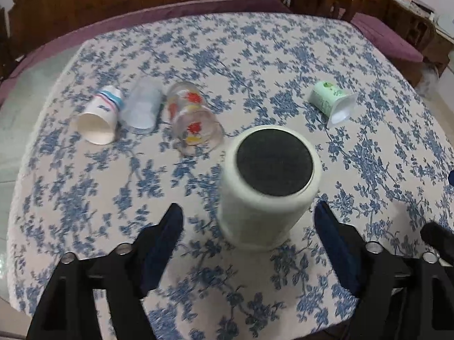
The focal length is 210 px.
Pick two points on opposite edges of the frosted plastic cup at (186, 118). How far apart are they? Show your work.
Actual size ~ 5.8 cm
Edge pixels: (170, 123), (212, 111)
Size in the image = sqrt((212 - 170)**2 + (123 - 111)**2) = 44 px
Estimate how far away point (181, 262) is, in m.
0.213
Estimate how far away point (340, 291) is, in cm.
20.1
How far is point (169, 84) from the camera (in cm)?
37.6
